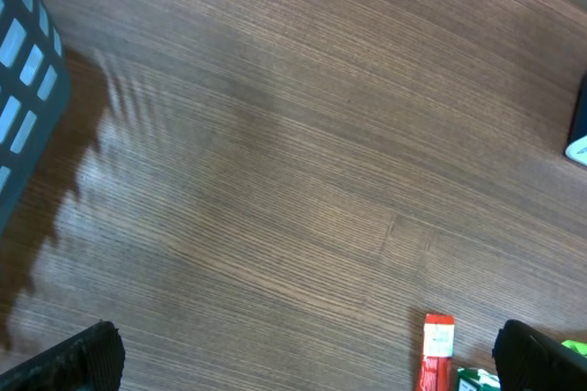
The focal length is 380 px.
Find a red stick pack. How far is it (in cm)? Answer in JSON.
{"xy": [432, 386], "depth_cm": 30.5}
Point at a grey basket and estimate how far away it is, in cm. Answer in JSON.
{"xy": [5, 82], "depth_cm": 19.3}
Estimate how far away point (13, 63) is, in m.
0.194
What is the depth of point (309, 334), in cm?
29.4
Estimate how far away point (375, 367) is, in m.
0.300
